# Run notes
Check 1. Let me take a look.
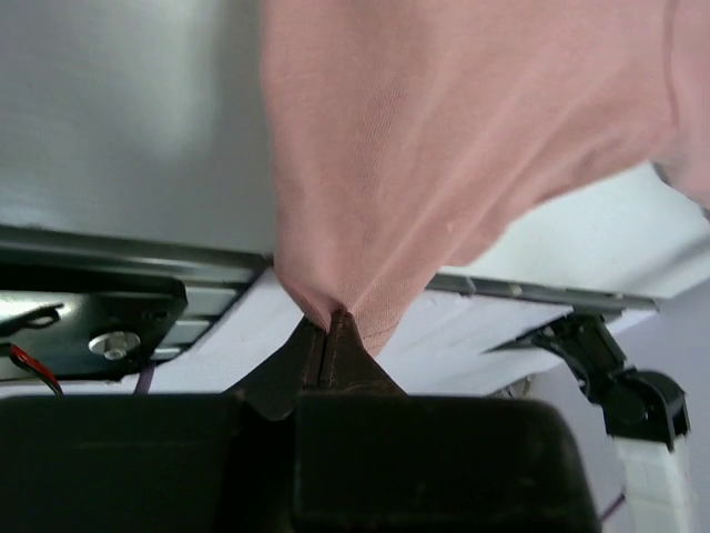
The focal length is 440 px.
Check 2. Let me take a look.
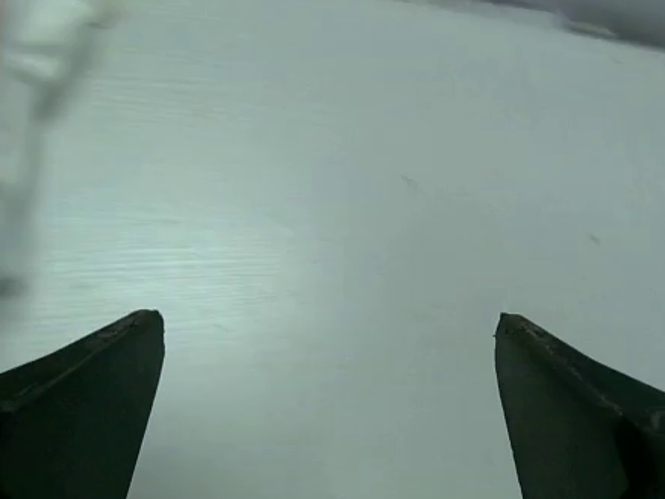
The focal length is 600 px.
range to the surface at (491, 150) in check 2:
53.6 cm.
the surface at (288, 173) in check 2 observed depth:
45.8 cm.
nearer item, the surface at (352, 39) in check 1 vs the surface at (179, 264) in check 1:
The surface at (352, 39) in check 1.
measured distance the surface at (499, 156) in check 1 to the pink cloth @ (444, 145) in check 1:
3.4 cm.
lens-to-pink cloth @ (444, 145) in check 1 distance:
16.0 cm.
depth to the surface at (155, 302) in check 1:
18.2 cm.
